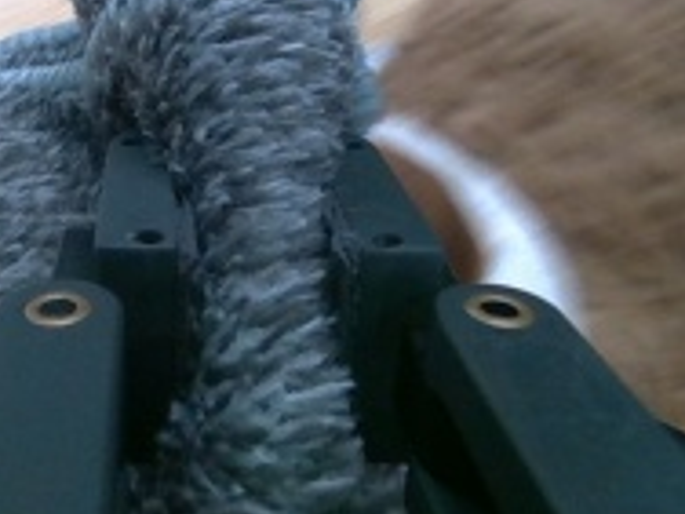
Give the depth of pixel (522, 421) relative to the camera. Measure in cm. A rough figure will do. Number only.
Answer:
7
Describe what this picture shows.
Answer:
A dark two-fingered gripper has a fold of fuzzy grey material between its fingers, with a blurry brown fuzzy surface and a curved white shape on the right.
Guess how far pixel (530, 428) is from the lens. Measure in cm. A rough figure will do. Number only.
Answer:
7
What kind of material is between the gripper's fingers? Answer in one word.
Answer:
Fabric
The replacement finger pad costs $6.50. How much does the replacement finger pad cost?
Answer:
$6.50
Give the depth of the grey fuzzy cloth at pixel (216, 96) relative to the camera. Measure in cm. A rough figure will do. Number only.
Answer:
10
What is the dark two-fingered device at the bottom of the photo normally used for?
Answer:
Gripping and picking things up
How far away does pixel (442, 384) sit from the point where this was shot? Measure in cm. A rough figure will do. Number only.
Answer:
8
